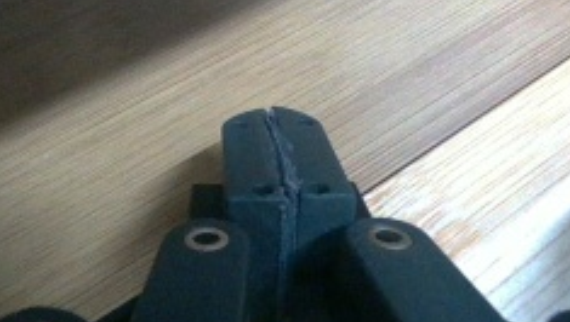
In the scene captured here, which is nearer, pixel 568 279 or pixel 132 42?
pixel 568 279

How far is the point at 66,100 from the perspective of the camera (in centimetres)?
12.6

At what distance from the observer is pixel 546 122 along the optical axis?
127 millimetres

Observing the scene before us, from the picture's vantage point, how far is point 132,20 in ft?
0.461

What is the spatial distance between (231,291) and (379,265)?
0.062ft

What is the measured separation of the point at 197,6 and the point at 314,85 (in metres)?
0.042

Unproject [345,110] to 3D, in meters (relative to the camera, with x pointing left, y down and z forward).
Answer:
(-0.014, -0.012, 0.129)

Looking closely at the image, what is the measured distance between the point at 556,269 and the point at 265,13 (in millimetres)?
91

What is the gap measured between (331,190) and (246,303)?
0.023 meters

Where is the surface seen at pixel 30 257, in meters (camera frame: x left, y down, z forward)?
(0.054, 0.021, 0.106)

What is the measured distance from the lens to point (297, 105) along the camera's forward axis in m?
0.129

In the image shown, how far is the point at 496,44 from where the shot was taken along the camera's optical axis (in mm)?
142

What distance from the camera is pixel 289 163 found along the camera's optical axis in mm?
83

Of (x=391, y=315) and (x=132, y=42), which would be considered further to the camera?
(x=132, y=42)

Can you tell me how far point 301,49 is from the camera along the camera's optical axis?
138mm

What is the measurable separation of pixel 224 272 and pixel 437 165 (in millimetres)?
70

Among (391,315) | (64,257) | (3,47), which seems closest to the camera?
(391,315)

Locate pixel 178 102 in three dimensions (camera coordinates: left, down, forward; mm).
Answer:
(27, -14, 128)

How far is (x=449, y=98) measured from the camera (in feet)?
0.436

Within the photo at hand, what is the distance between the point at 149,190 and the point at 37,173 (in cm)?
2.7

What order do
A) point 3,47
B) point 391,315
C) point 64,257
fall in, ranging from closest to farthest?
point 391,315 < point 64,257 < point 3,47

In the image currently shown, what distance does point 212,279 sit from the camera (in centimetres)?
6.3

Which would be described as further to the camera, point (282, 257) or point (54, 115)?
point (54, 115)
